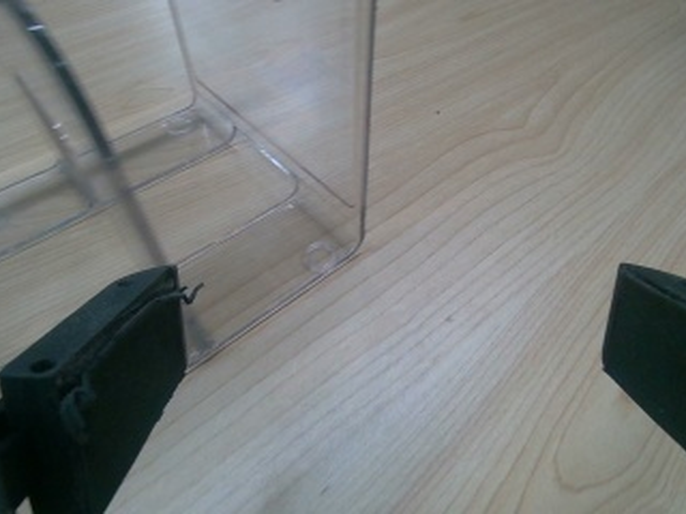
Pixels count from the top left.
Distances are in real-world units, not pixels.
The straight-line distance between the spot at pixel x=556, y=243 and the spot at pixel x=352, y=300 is 9.9 cm.
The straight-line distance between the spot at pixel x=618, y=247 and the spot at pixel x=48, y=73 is 34.0 cm.
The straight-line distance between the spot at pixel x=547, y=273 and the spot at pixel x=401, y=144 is 10.3 cm.
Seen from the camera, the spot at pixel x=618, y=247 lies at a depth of 21.2 cm.
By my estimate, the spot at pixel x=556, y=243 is 21.3 cm from the camera.
